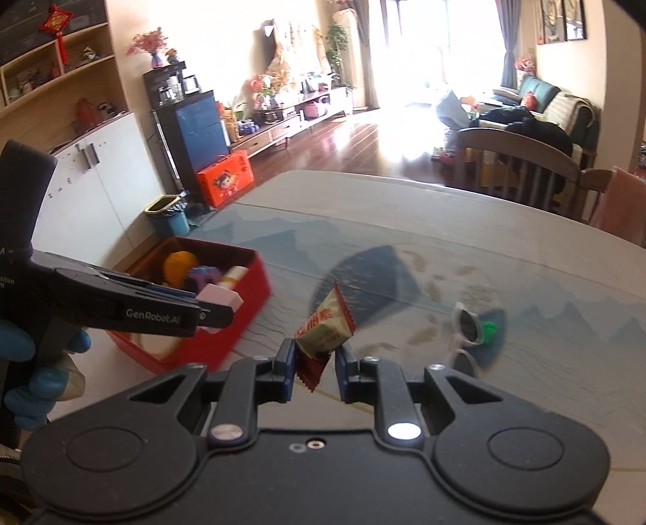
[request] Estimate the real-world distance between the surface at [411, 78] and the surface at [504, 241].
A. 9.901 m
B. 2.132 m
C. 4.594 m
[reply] C. 4.594 m
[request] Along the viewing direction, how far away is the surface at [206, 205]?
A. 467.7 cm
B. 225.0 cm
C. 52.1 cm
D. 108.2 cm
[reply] B. 225.0 cm
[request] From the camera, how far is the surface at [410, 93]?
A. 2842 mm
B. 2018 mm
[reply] A. 2842 mm
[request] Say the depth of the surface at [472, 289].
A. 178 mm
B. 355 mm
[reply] B. 355 mm
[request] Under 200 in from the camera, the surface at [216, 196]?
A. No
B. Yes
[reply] B. Yes
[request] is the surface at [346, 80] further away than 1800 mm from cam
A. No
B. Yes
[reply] B. Yes
